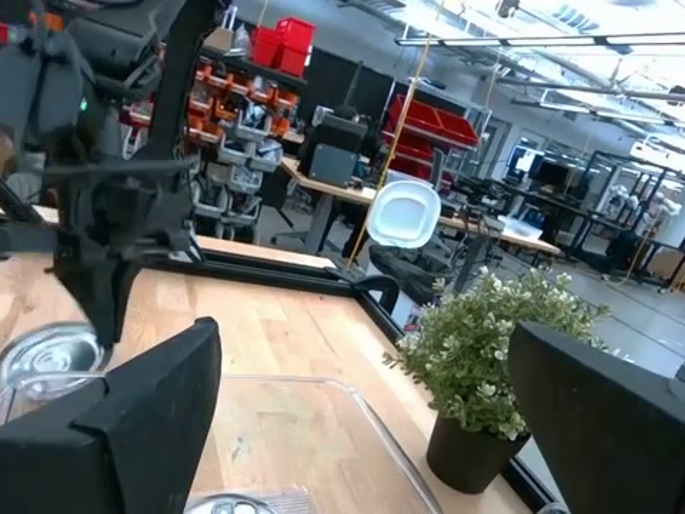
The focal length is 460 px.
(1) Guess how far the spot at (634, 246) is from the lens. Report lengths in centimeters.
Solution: Roughly 494.1 centimeters
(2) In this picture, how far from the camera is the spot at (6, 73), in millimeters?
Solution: Roughly 285 millimeters
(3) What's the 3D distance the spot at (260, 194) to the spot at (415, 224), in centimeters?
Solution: Roughly 81.5 centimeters
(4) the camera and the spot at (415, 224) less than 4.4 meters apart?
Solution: Yes
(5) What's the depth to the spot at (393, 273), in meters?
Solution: Roughly 2.091 meters
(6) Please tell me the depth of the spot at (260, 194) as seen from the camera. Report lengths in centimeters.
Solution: Roughly 235.7 centimeters
